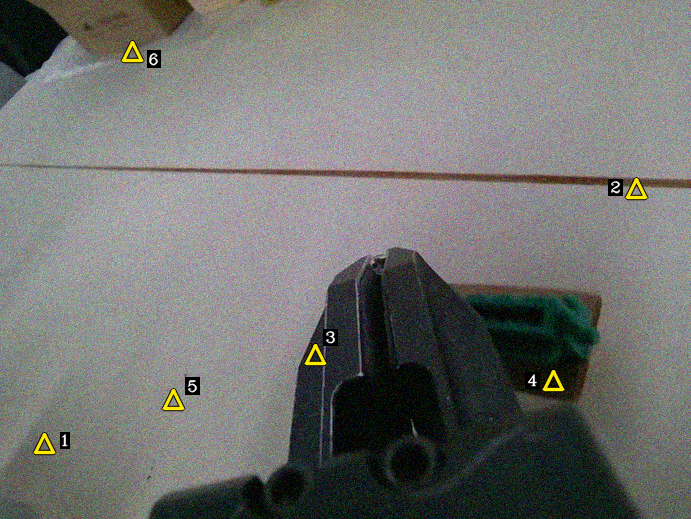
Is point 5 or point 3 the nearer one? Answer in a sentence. I'd say point 3.
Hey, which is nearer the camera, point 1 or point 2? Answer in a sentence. It looks like point 2 is nearer.
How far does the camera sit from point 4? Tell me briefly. 8.9 centimeters or so.
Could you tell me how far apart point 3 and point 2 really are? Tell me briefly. Around 11.7 centimeters, point to point.
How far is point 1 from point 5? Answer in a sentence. I'd say 7.6 centimeters.
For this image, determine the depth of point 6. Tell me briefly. About 45.7 centimeters from the camera.
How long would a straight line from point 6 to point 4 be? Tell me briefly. Straight line: 52.5 centimeters.
